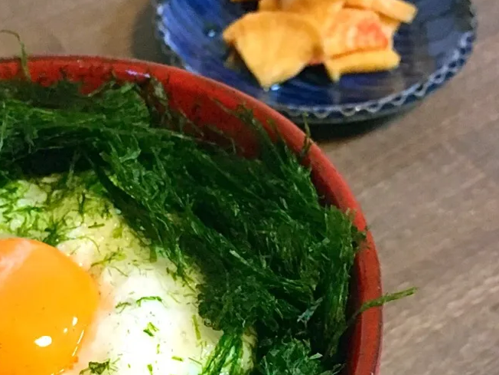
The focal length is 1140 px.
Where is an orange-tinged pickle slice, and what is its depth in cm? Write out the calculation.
Pixel: (354, 33)
Edges: (323, 39), (383, 27)
Apparent size = sqrt((383 - 323)^2 + (39 - 27)^2) = 61 px
Physical size: about 1.8 cm
Distance = focal length * physical size / apparent size = 1140 * 1.8 / 61 = 33.6 cm
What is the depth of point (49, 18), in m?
0.358
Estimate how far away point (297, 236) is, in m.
0.250
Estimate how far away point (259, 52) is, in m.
0.328
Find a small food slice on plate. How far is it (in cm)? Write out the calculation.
Pixel: (275, 44)
Edges: (223, 37), (321, 50)
Apparent size = sqrt((321 - 223)^2 + (50 - 37)^2) = 99 px
Physical size: about 2.8 cm
Distance = focal length * physical size / apparent size = 1140 * 2.8 / 99 = 32.2 cm
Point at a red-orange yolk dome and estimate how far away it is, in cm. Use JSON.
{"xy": [5, 319], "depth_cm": 24.7}
